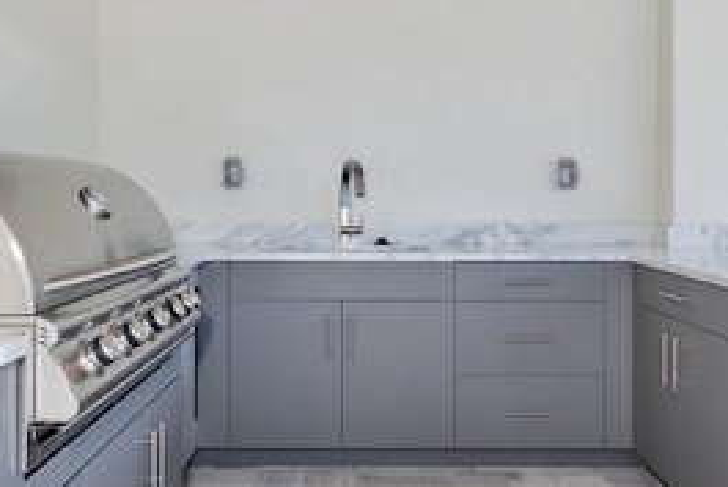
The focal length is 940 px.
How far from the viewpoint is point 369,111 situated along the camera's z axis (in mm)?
4165

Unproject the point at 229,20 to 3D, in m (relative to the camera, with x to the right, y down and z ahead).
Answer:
(-0.60, -0.99, 4.15)

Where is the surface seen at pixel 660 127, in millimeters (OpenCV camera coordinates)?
(1296, -507, 4050)

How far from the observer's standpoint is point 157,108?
4.19 metres

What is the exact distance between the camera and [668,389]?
130 inches

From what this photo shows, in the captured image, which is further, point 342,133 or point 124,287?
point 342,133

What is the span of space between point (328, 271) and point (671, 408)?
1.34m

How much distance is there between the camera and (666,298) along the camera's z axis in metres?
3.29

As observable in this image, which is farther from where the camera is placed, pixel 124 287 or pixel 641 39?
pixel 641 39

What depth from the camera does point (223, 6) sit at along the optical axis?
13.6 feet

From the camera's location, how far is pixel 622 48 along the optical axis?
410cm

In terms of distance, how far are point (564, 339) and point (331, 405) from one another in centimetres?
95

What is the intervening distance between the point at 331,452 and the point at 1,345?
2.34 meters

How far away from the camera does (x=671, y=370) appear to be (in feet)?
10.7

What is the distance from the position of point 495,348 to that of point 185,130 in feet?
5.46

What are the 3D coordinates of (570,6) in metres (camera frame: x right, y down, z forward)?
(0.92, -1.05, 4.10)

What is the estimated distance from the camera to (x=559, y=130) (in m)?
4.14

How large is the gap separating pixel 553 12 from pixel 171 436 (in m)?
2.48

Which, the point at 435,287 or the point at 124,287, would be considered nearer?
the point at 124,287

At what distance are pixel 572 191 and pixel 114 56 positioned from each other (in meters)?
2.12

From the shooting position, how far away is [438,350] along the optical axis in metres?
3.71
